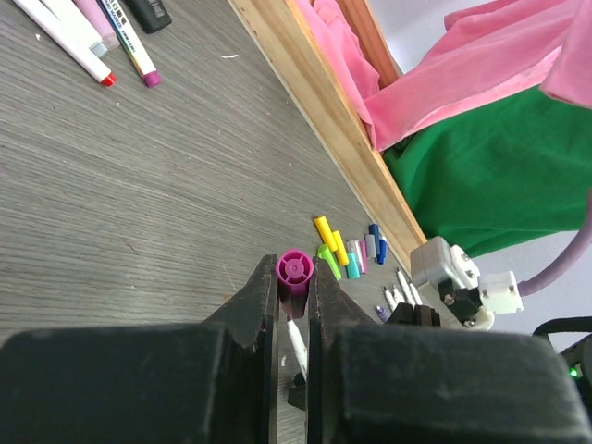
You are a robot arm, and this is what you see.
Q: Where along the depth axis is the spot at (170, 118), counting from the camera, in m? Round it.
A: about 0.26 meters
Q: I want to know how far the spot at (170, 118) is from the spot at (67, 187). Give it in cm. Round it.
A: about 9 centimeters
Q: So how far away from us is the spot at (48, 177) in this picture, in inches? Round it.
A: about 7 inches
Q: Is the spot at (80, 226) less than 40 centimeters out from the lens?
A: yes
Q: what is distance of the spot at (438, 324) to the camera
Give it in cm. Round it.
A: about 26 centimeters
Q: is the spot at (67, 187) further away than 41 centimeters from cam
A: no
